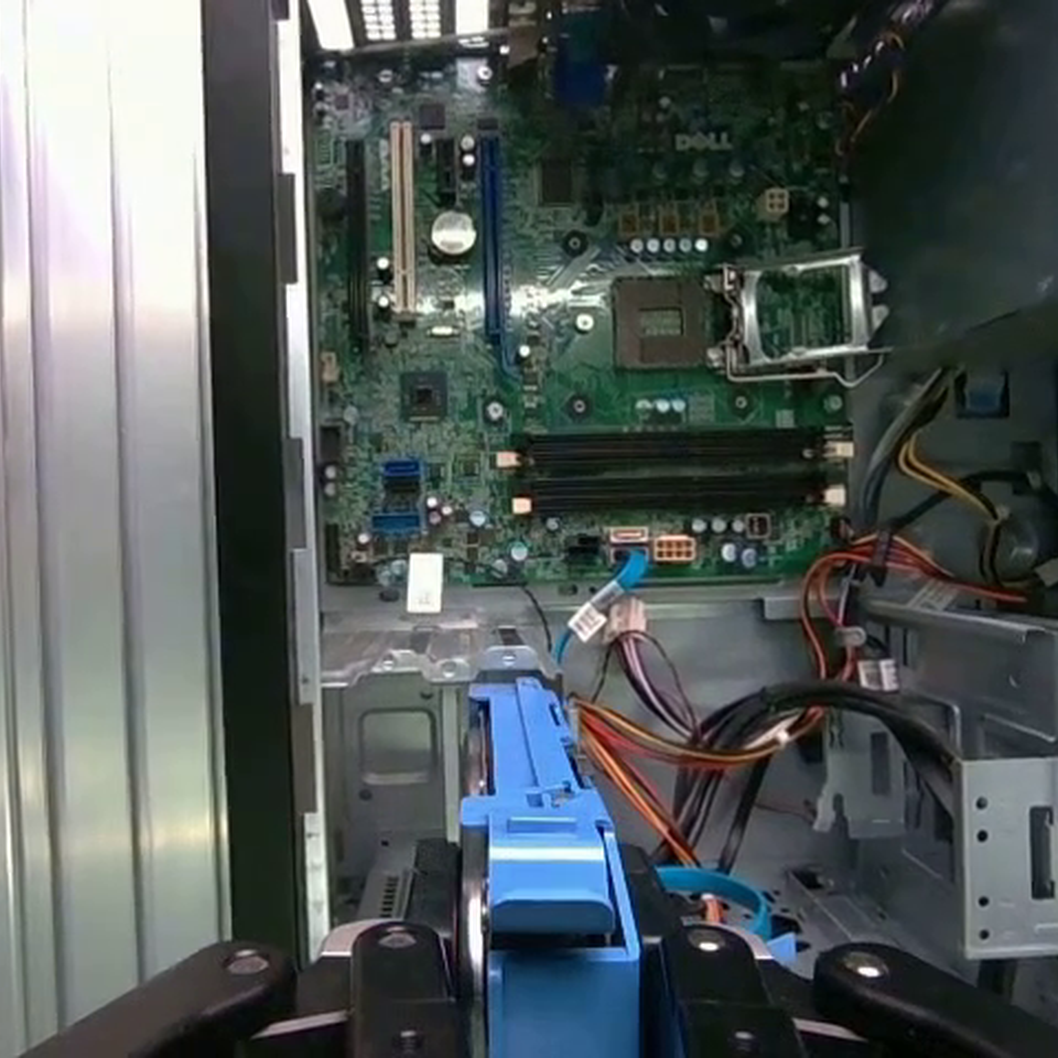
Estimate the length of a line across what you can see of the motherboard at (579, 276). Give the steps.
Physical size ≈ 22.9 cm
Edge pixels: (577, 70), (584, 577)
Apparent size = sqrt((584 - 577)^2 + (577 - 70)^2) = 507 px
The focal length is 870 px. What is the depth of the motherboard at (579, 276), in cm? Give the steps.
Depth = focal length * physical size / apparent size = 870 * 22.9 / 507 = 39.3 cm
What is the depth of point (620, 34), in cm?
33.9
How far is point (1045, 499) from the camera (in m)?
0.41
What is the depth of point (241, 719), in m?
0.24
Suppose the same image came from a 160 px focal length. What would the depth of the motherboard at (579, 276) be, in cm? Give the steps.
Depth = focal length * physical size / apparent size = 160 * 22.9 / 507 = 7.2 cm
